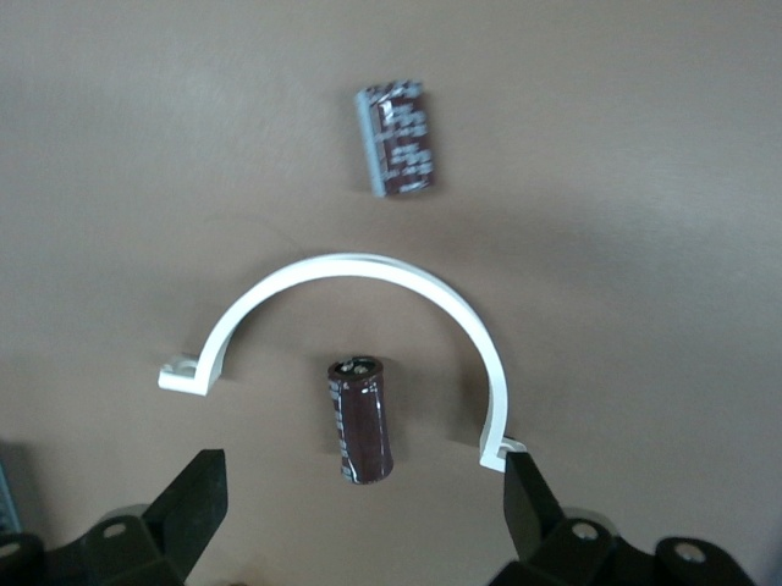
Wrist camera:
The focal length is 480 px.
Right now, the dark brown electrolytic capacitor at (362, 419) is 3.0 in from the gripper tips.
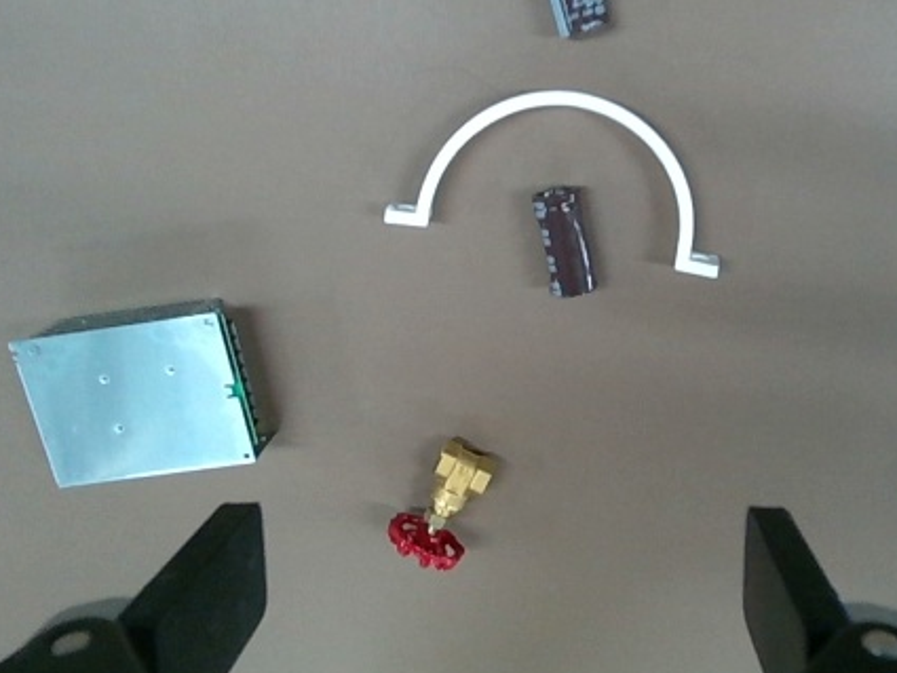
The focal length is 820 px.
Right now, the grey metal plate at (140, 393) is 16.0 in from the gripper tips.
